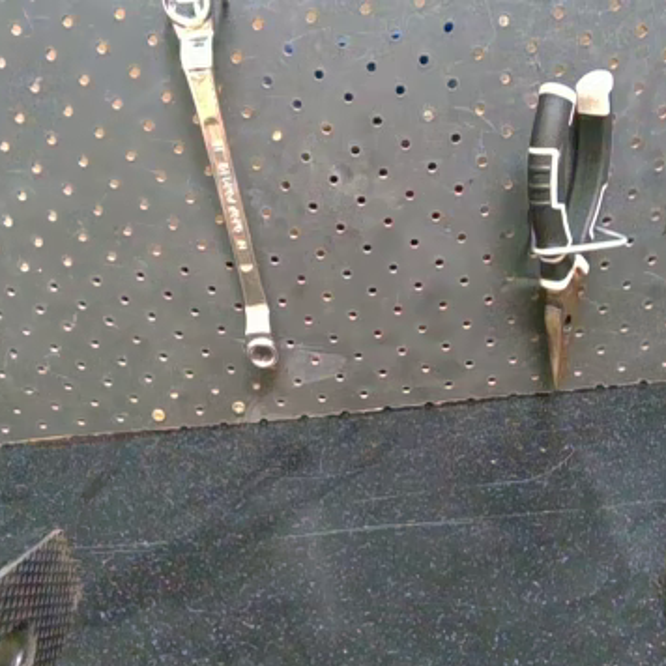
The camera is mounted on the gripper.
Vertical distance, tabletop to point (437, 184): 14 cm
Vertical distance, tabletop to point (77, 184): 16 cm
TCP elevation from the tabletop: 15 cm
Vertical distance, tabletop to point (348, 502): 0 cm
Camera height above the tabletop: 23 cm
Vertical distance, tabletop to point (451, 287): 8 cm
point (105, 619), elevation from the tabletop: 0 cm
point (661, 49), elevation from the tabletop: 19 cm
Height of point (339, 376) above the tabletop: 3 cm
